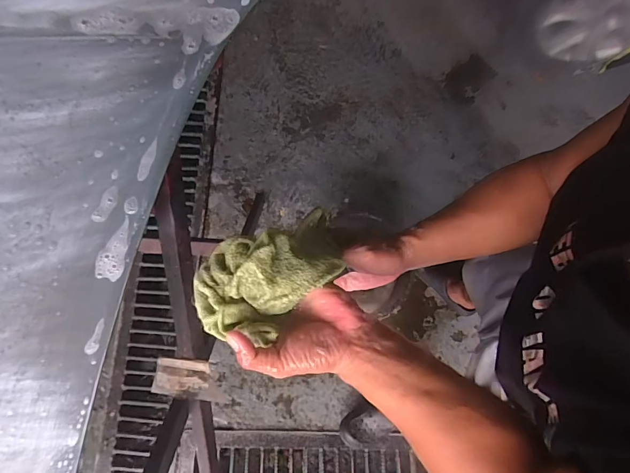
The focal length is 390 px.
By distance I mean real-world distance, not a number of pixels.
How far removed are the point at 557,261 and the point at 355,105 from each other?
4.277ft

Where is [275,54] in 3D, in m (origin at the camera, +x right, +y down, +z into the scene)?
(-0.166, -0.758, 1.608)

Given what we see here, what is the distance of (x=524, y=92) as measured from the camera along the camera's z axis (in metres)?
1.520

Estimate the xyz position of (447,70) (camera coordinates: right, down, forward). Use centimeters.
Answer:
(53.8, -67.3, 156.6)

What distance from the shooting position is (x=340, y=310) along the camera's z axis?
1.187 feet

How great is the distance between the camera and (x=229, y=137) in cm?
147.3

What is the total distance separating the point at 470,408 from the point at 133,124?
46.2 centimetres

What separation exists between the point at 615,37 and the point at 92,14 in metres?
1.615

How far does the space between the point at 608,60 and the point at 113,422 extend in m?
2.148

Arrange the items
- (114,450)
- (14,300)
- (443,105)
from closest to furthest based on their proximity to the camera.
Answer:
(14,300)
(114,450)
(443,105)

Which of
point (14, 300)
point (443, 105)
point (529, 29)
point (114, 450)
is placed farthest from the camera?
point (443, 105)

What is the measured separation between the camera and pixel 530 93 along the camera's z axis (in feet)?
4.975

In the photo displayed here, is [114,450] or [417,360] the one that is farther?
[114,450]

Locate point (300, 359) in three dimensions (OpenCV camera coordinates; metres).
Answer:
(-0.013, 0.110, 0.343)

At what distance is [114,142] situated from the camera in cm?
44.5

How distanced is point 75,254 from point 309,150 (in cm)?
114.2

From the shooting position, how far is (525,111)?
1.534 meters

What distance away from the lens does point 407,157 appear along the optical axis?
4.805 feet

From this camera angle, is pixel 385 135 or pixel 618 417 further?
pixel 385 135

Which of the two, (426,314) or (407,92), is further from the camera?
(407,92)

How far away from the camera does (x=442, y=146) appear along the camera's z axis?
1.483 meters

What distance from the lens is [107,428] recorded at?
4.038ft

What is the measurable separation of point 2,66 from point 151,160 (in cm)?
23.6
